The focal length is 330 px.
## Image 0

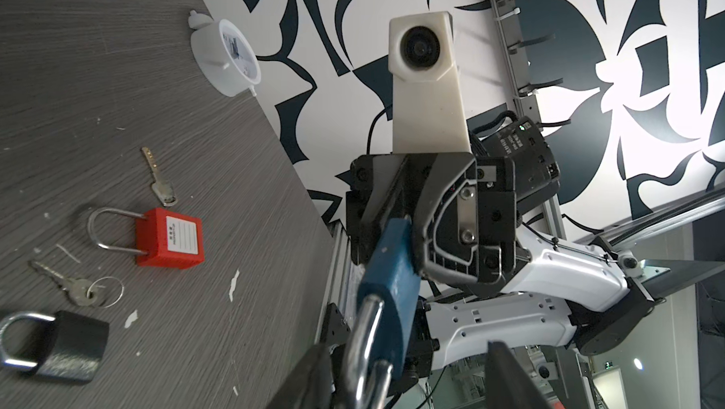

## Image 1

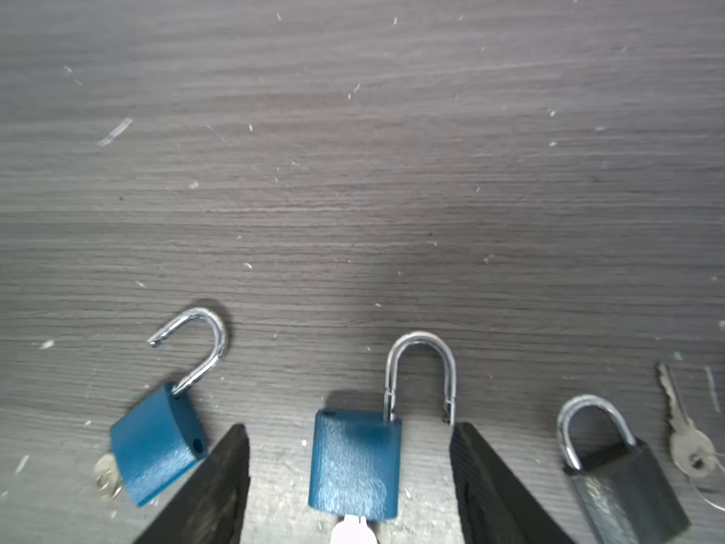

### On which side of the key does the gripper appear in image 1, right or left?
left

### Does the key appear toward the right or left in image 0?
left

